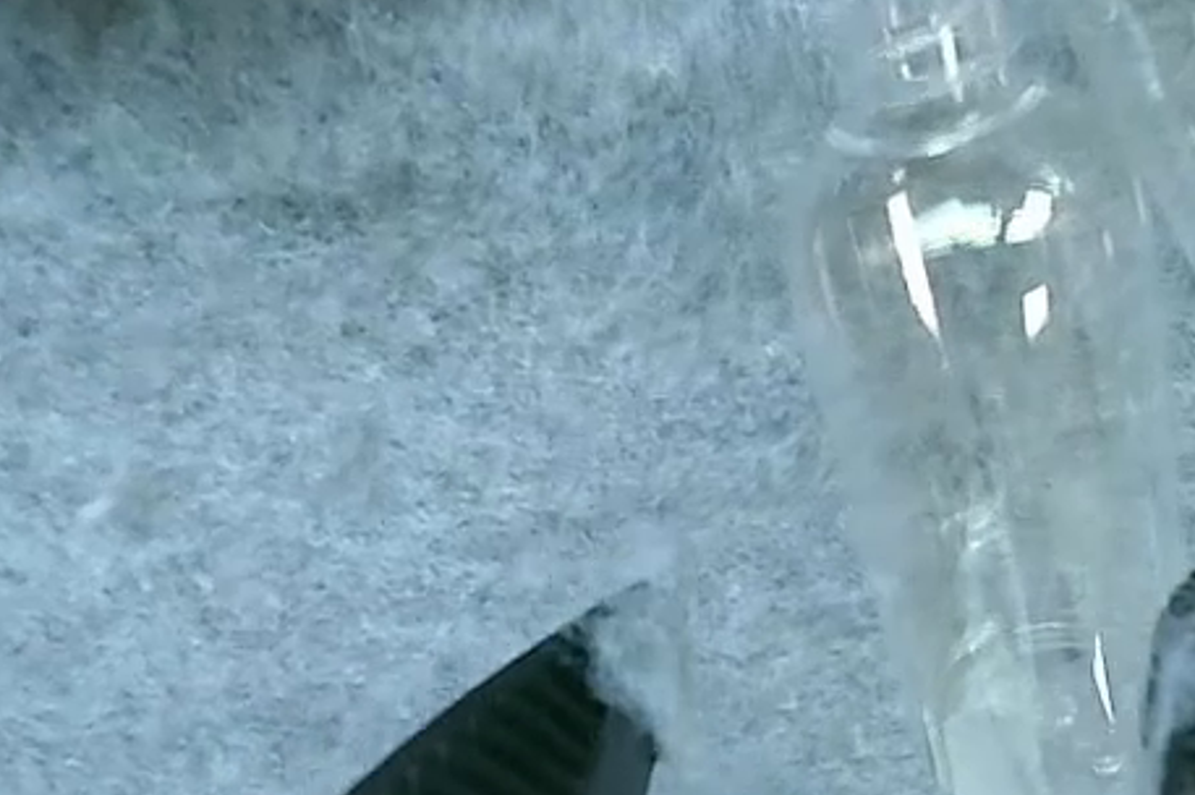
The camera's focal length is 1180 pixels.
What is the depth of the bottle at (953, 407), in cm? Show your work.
True size ≈ 4.8 cm
Endpoints: (826, 426), (1165, 376)
Size in the image = √((1165 − 826)² + (426 − 376)²) = 343 px
Distance from the camera = focal length × true size / size in the image = 1180 × 4.8 / 343 = 16.5 cm
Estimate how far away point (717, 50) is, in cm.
14.3
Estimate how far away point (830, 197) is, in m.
0.153
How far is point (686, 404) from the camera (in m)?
0.170
